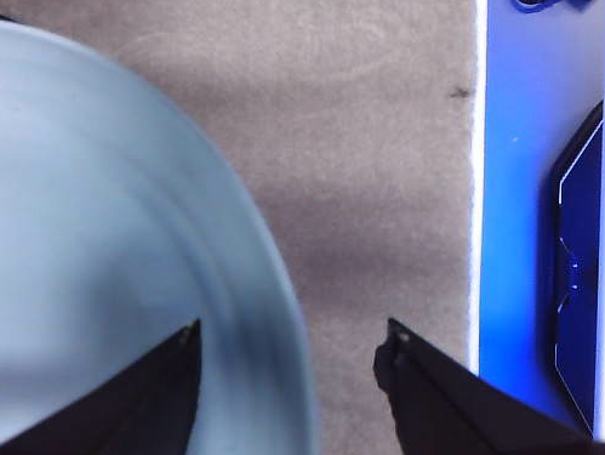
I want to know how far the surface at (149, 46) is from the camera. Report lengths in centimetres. 31.5 cm
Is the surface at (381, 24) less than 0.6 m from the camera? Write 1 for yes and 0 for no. 1
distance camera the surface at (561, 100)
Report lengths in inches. 37.7 in
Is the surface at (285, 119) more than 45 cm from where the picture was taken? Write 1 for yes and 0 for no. 0
